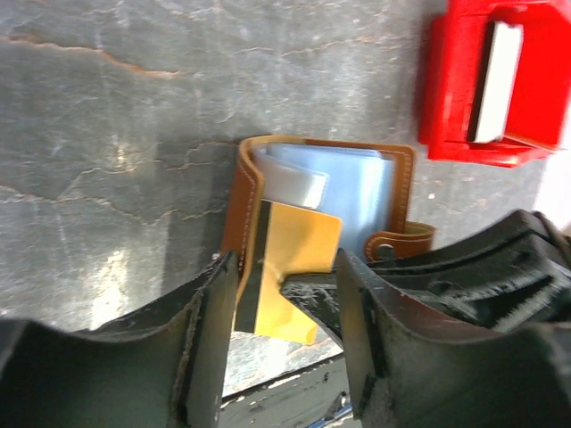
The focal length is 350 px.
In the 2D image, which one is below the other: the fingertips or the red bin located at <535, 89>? In the 2D image, the fingertips are below the red bin located at <535, 89>.
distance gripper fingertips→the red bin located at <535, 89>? About 35.4cm from the red bin located at <535, 89>.
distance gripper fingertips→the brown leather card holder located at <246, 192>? About 4.4cm from the brown leather card holder located at <246, 192>.
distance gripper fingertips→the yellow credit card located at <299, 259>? About 3.5cm from the yellow credit card located at <299, 259>.
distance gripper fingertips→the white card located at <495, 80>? About 23.0cm from the white card located at <495, 80>.
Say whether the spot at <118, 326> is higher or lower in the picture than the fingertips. The spot at <118, 326> is lower in the picture.
